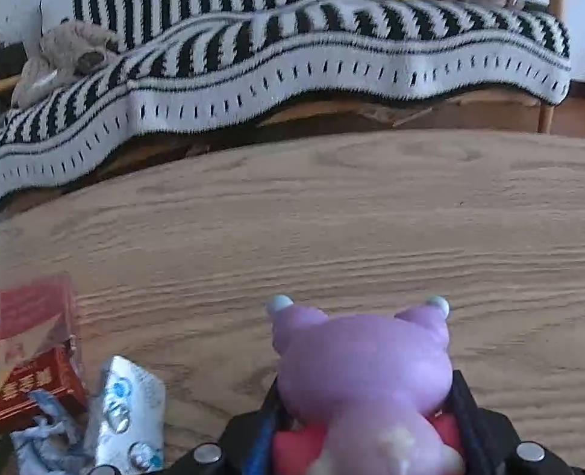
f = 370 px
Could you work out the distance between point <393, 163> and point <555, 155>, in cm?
13.5 cm.
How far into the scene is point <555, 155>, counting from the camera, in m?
0.234 m.
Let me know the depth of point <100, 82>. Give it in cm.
75.3 cm.
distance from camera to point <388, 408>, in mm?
76 mm.
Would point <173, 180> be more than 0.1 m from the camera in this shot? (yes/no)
Yes.
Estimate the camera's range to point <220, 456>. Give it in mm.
72 mm.
